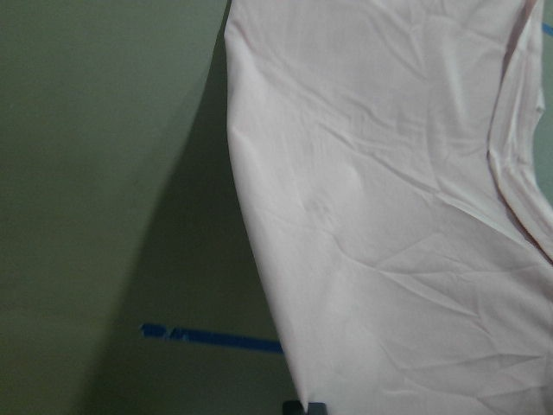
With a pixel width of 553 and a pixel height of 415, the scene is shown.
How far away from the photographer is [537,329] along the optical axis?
1.323 feet

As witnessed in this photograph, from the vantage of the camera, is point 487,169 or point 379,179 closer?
point 379,179

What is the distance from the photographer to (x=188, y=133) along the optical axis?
32.9 cm

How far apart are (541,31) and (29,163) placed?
53.5 centimetres

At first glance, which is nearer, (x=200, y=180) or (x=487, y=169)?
(x=200, y=180)

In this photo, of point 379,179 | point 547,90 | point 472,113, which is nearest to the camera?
point 379,179

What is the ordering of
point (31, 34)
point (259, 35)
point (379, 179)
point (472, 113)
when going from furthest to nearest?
point (472, 113)
point (379, 179)
point (259, 35)
point (31, 34)

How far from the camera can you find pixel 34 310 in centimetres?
29.3

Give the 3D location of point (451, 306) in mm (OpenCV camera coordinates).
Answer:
(164, 91, 377)

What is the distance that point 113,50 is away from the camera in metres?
0.312

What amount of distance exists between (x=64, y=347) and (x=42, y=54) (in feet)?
0.718

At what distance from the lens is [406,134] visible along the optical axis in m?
0.392

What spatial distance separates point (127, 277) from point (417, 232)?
0.260 m

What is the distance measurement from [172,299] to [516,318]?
0.332 meters

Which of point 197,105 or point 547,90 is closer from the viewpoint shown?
point 197,105

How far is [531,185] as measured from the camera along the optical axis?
0.439m

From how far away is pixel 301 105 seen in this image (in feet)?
1.174

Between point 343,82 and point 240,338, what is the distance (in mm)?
247

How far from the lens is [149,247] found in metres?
0.318

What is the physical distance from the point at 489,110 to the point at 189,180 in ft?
1.060

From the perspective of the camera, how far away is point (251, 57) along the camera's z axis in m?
0.343

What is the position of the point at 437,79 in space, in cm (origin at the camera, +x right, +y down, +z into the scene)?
(16.3, -13.2, 40.6)

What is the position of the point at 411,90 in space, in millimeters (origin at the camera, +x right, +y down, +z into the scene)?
(133, -118, 396)
